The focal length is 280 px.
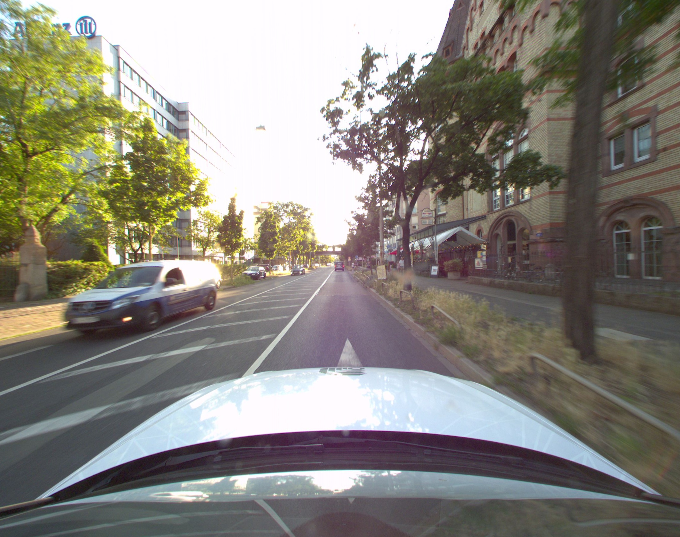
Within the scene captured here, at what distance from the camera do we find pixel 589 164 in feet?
10.5

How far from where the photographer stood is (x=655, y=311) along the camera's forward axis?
5.98m

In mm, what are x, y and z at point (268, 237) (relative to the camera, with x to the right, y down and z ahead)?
(-9209, -3886, 35303)

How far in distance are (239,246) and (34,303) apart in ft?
43.4

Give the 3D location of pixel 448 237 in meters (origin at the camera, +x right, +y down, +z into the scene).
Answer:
(7.56, -2.17, 19.43)

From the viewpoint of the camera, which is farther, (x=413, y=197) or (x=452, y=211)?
(x=452, y=211)

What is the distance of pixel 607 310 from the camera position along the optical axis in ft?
20.4

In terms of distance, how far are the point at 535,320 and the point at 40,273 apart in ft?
59.6

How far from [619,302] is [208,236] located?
150 ft

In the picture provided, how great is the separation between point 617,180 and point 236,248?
23.9m

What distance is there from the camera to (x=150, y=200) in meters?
13.0

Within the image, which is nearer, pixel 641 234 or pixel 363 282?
pixel 641 234

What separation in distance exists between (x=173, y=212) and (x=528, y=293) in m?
15.9

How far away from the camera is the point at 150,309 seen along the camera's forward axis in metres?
6.87

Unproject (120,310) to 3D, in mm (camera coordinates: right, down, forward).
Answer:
(-5153, 970, 6473)

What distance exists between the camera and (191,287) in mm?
8585

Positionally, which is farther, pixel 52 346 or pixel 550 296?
pixel 550 296

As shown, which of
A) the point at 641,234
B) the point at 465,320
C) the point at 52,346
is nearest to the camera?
the point at 465,320

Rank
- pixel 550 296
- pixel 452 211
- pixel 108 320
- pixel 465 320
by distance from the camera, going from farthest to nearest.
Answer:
pixel 452 211
pixel 550 296
pixel 108 320
pixel 465 320

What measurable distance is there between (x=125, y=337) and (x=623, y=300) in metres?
11.5

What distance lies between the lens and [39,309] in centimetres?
1032

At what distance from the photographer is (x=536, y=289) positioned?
31.3 feet

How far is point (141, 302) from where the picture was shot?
6779 mm
